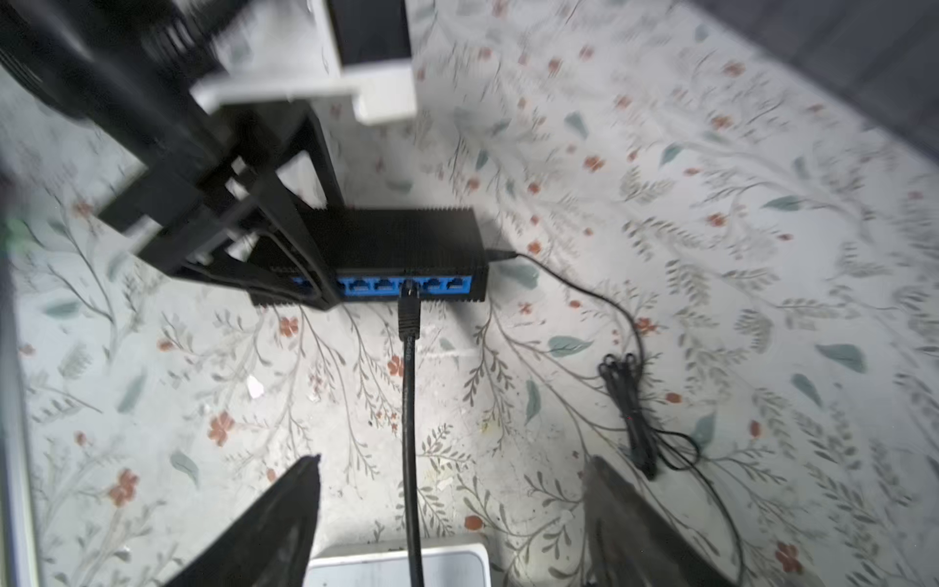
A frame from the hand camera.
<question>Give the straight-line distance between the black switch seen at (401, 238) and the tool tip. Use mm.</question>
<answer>About 143 millimeters</answer>
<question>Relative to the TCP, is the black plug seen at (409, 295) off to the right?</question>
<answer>No</answer>
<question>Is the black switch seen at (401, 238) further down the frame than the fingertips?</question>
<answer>No</answer>
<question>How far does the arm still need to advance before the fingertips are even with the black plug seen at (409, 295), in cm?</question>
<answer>About 10.6 centimeters</answer>
